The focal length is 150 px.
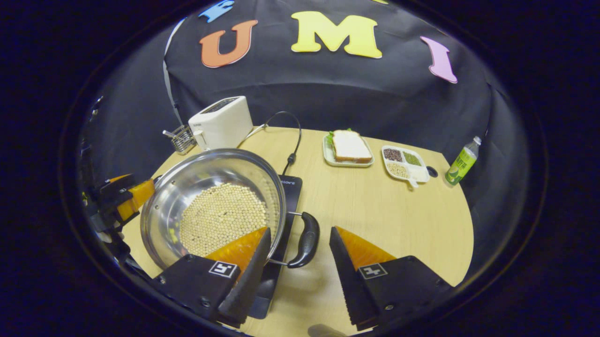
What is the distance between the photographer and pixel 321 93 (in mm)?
537

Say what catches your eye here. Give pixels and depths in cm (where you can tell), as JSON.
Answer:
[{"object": "black induction cooktop", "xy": [288, 196]}, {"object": "table", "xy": [375, 206], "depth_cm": 32.1}, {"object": "green bottle", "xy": [461, 161]}]

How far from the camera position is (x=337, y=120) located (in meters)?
0.61

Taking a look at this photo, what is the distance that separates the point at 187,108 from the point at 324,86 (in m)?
0.75

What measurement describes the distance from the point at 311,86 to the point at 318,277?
68.8 centimetres

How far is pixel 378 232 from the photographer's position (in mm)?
269

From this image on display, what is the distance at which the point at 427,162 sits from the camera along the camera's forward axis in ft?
1.39

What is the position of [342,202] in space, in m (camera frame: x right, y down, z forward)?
(0.095, 0.079, 0.334)

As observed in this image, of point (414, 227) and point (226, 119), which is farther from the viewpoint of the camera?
point (226, 119)

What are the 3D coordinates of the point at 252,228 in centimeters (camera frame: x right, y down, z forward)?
(-7.6, 10.0, 21.3)

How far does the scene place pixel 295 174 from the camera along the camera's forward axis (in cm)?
40.4

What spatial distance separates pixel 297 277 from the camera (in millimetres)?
209

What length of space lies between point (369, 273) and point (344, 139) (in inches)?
17.55

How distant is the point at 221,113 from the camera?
0.36 meters

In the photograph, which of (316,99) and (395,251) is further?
(316,99)

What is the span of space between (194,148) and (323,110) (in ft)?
1.84

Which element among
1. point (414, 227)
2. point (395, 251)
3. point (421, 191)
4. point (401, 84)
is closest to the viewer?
point (395, 251)

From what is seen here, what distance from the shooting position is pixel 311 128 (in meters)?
0.66
